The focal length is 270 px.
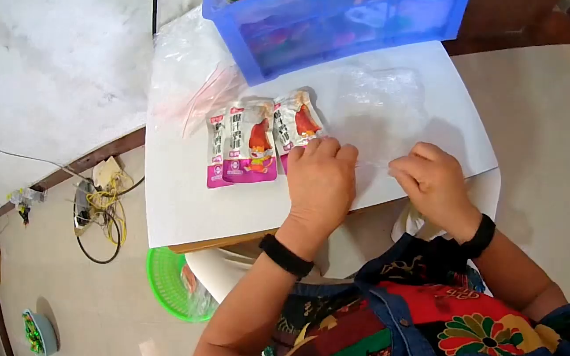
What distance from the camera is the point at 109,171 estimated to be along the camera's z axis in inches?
43.64

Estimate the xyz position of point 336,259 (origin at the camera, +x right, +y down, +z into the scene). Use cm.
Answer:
(16.4, 27.0, 85.4)

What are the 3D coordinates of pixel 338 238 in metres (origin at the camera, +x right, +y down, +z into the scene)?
(0.171, 0.200, 0.865)

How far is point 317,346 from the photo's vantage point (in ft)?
0.785

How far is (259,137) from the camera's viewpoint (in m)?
0.419

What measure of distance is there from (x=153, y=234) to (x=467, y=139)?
55.4 cm

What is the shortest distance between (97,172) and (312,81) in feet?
4.033

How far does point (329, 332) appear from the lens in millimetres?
256

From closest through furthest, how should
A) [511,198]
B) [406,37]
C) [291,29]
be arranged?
[291,29], [406,37], [511,198]

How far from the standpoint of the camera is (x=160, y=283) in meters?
0.879

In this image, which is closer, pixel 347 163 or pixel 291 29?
pixel 347 163

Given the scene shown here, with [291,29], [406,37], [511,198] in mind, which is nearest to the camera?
[291,29]

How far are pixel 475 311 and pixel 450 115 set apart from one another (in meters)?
0.303

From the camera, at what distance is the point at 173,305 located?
2.830 feet

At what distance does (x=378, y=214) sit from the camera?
85.3 cm

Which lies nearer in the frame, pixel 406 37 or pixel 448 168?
pixel 448 168

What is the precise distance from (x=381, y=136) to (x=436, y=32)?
24.7cm

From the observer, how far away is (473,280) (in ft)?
1.207

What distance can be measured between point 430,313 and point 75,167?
1.605 metres

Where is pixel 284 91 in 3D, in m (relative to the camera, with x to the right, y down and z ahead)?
(-0.002, -0.145, 0.446)

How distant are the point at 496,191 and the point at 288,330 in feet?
1.482

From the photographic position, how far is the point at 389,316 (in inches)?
9.29

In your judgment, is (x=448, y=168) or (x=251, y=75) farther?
(x=251, y=75)
